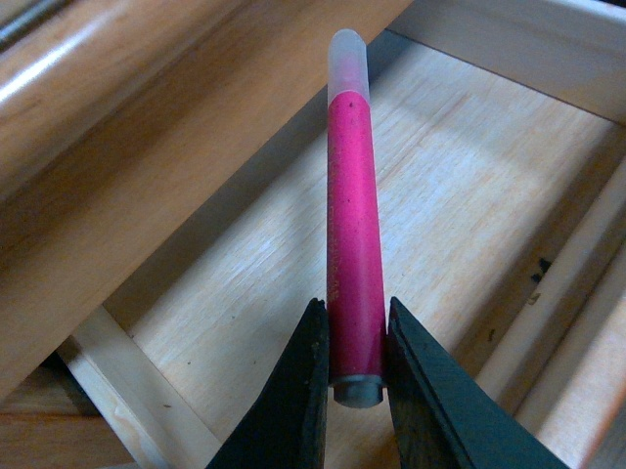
By my estimate, the marker near column 355, row 225 is 10.6 centimetres from the camera.
The distance from the camera to pixel column 582, row 260 is 17.9 centimetres.
From the viewpoint of this photo, pixel column 422, row 219 is 27.3 centimetres away.
The distance from the camera to the bare drawer floor near column 469, row 194 comes out to 27.5 centimetres.
Between pixel column 228, row 374 and pixel column 58, row 17, the nearer to the camera turns out to be pixel column 58, row 17.
Going straight from the bare drawer floor near column 469, row 194 to pixel column 58, row 17 covers 25.3 centimetres.
Of pixel column 119, row 182 and pixel column 536, row 229, the shallower in depth is pixel column 119, row 182.
The straight-line distance between the marker near column 355, row 225 and pixel column 119, row 182 is 8.0 centimetres.
